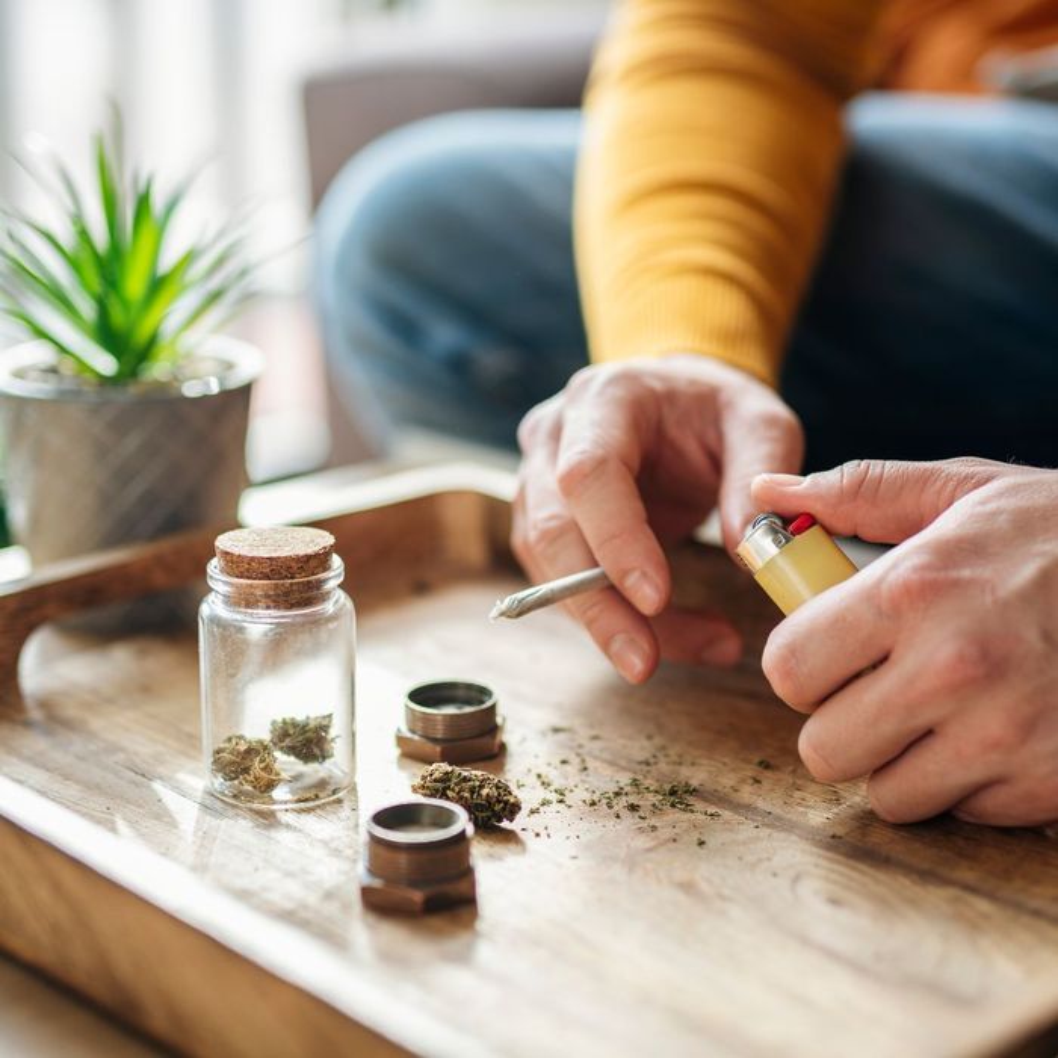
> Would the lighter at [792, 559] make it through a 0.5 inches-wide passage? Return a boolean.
False
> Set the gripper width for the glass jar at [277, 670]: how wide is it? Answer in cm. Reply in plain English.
Side to side, the width of the glass jar at [277, 670] is about 3.9 centimeters.
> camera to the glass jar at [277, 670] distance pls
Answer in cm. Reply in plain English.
Along the camera's viewing axis, the glass jar at [277, 670] is 58.9 centimeters out.
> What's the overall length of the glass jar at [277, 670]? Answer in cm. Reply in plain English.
The true length of the glass jar at [277, 670], not its pixel size, is 7.2 centimeters.
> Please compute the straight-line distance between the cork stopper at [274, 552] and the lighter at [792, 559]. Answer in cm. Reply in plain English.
The real-world distance between the cork stopper at [274, 552] and the lighter at [792, 559] is approximately 13.2 centimeters.
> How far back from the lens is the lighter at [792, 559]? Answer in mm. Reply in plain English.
The distance from the camera to the lighter at [792, 559] is 570 millimeters.
